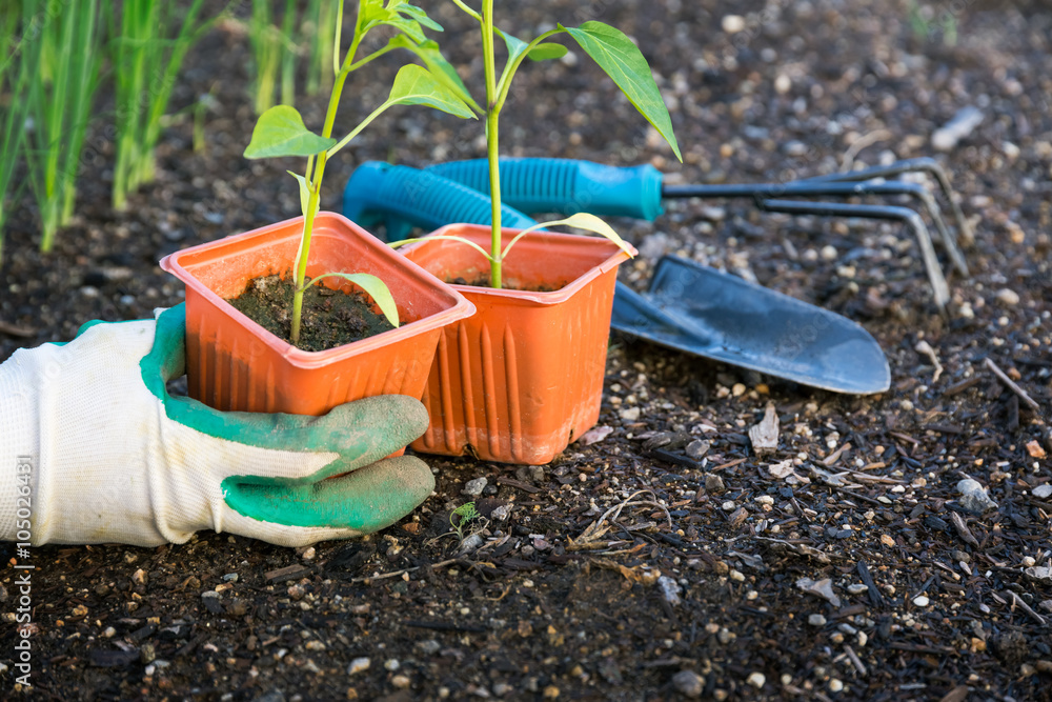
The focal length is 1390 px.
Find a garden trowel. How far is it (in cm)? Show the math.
Position in the image: (667, 301)
Endpoints: (351, 179), (886, 377)
Size in pixels = sqrt((886 - 351)^2 + (377 - 179)^2) = 570 px
Physical size: about 26.9 cm
Distance from the camera = focal length * physical size / size in pixels = 1390 * 26.9 / 570 = 65.6 cm
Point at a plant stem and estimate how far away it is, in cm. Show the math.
Position in the image: (315, 203)
Endpoints: (289, 340), (352, 47)
Size in pixels = sqrt((352 - 289)^2 + (340 - 47)^2) = 300 px
Physical size: about 10.8 cm
Distance from the camera = focal length * physical size / size in pixels = 1390 * 10.8 / 300 = 50.0 cm
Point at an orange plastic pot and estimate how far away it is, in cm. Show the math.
Position in the image: (281, 364)
Endpoints: (186, 320), (470, 314)
Size in pixels = sqrt((470 - 186)^2 + (320 - 314)^2) = 284 px
Physical size: about 10.4 cm
Distance from the camera = focal length * physical size / size in pixels = 1390 * 10.4 / 284 = 50.9 cm
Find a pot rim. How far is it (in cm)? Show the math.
Position in the image: (335, 353)
Endpoints: (160, 264), (473, 313)
Size in pixels = sqrt((473 - 160)^2 + (313 - 264)^2) = 317 px
Physical size: about 11.4 cm
Distance from the camera = focal length * physical size / size in pixels = 1390 * 11.4 / 317 = 50.0 cm
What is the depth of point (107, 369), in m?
0.509
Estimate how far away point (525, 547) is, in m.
0.528
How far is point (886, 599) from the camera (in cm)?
51.2
